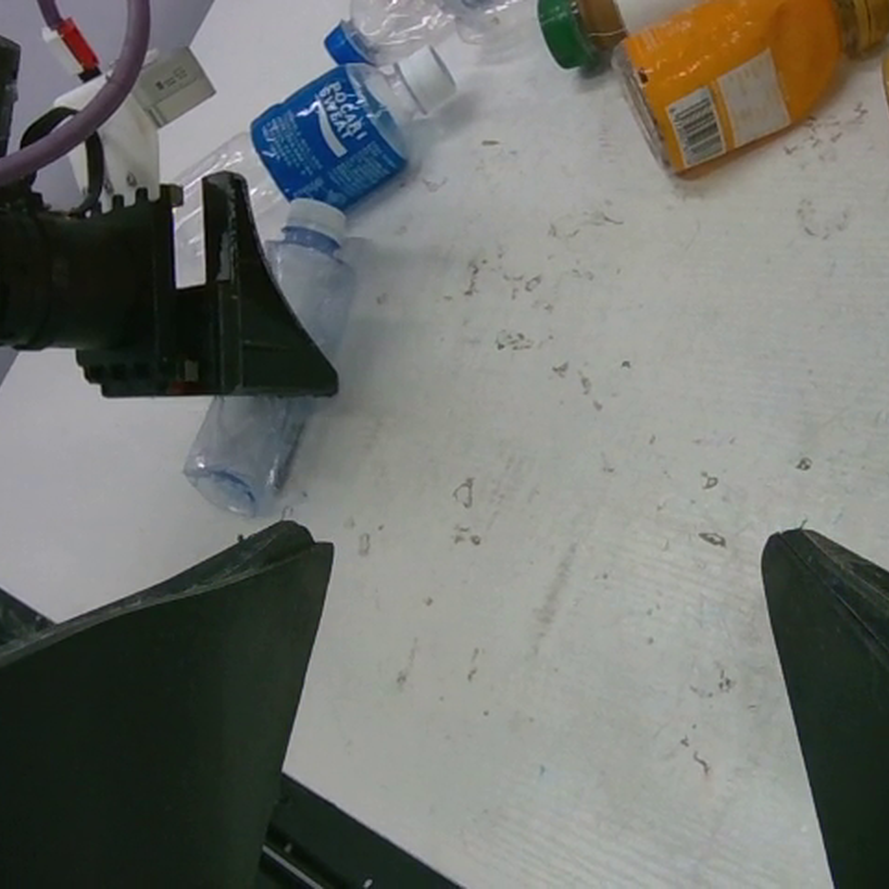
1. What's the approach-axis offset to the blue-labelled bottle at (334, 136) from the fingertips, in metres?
Approximately 0.342 metres
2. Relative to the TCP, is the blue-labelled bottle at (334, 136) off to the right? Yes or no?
No
